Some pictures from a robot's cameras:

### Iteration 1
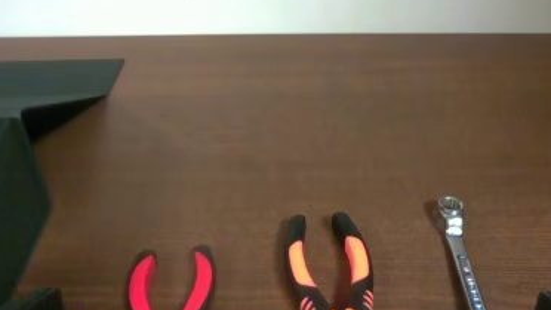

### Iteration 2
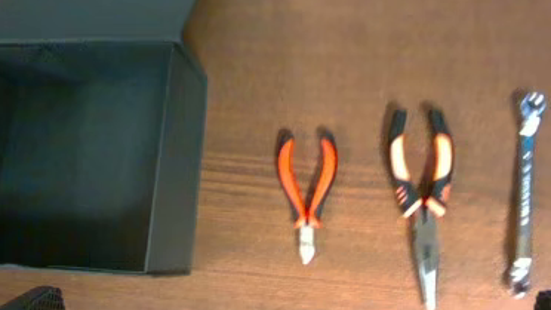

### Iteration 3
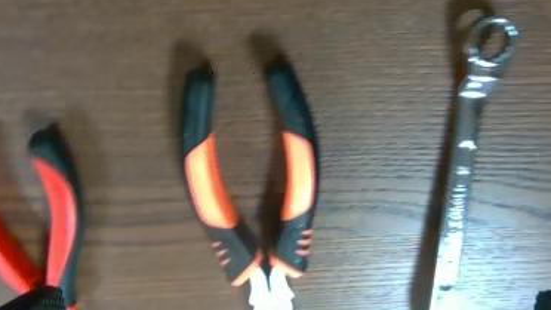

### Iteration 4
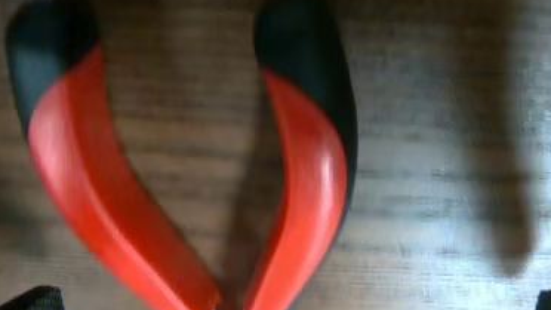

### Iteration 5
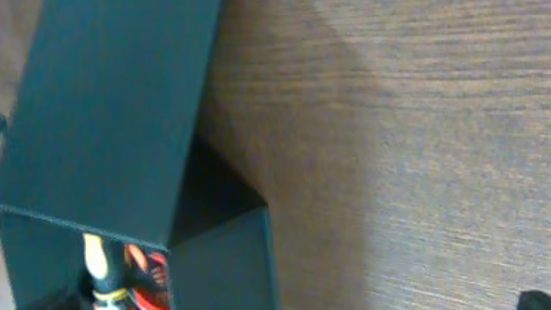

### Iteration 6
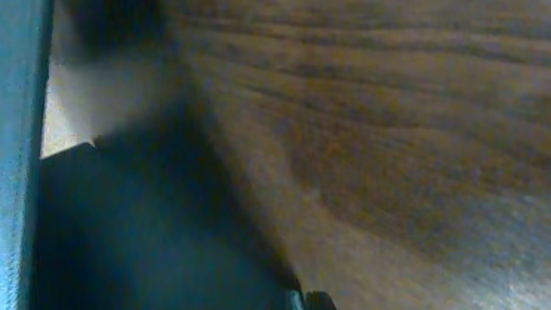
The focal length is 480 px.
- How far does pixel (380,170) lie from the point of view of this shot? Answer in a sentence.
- I'd say 9.5 cm.
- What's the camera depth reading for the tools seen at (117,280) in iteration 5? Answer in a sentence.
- Its depth is about 36.2 cm.
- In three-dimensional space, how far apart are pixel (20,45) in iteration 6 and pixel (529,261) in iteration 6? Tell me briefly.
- Around 10.3 cm.
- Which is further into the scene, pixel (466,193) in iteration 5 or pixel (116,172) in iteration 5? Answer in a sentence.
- It would be pixel (116,172) in iteration 5.
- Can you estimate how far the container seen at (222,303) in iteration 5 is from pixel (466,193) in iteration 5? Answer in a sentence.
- I get 14.8 cm.
